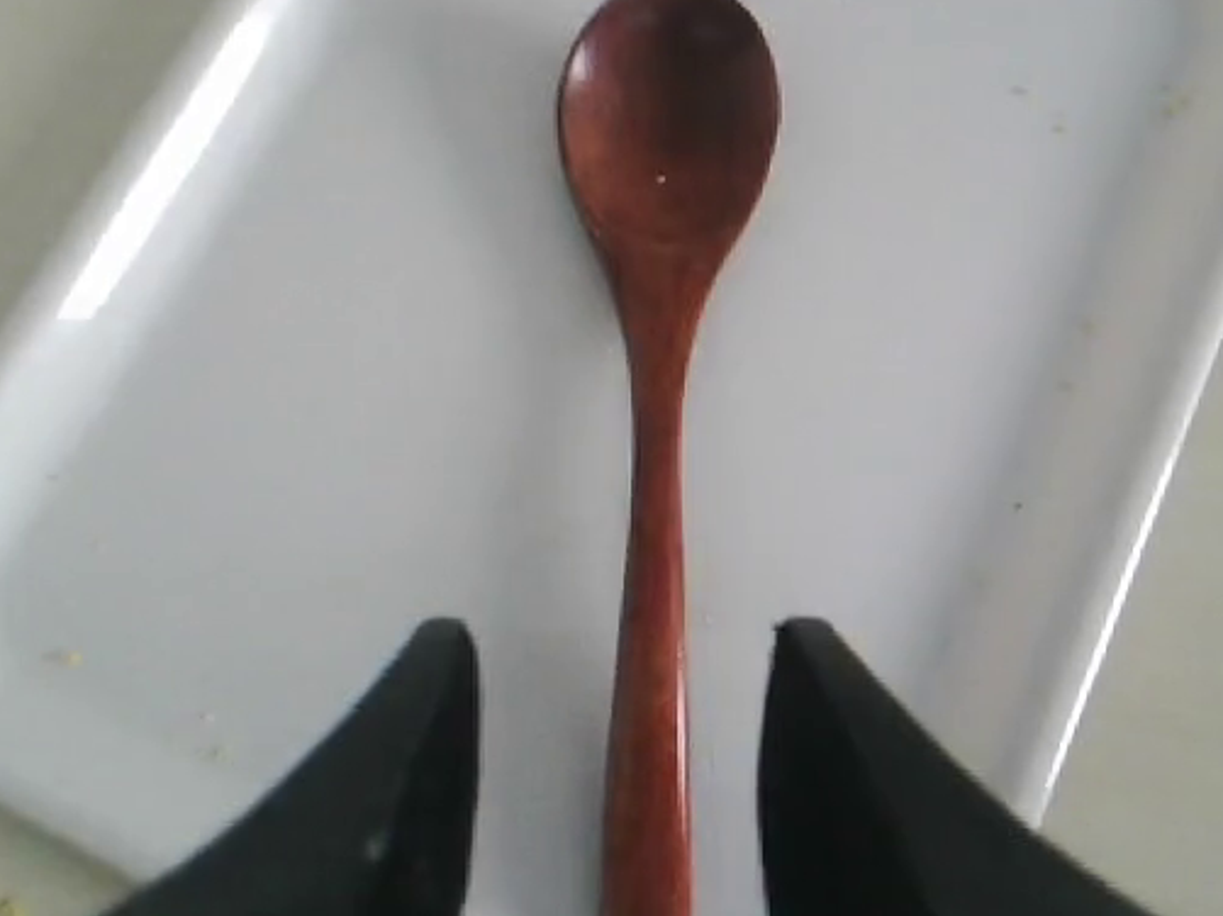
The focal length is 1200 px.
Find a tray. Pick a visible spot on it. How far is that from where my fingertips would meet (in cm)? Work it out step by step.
Where the fingertips would meet: pixel (628, 704), depth: about 12.0 cm
Tray: pixel (300, 410), depth: about 22.0 cm
Ahead = object depth - fingertip depth = 22.0 - 12.0 = 10.0 cm
Right of the fingertips: about -6.0 cm
Down from the fingertips: about -2.7 cm
Straight-line distance = sqrt(ahead^2 + right^2 + down^2) = sqrt(10.0^2 + (-6.0)^2 + (-2.7)^2) = 12.0 cm
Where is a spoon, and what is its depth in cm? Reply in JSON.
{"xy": [668, 101], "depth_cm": 22.3}
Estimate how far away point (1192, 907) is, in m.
0.206
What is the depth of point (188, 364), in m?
0.221
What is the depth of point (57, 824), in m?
0.203
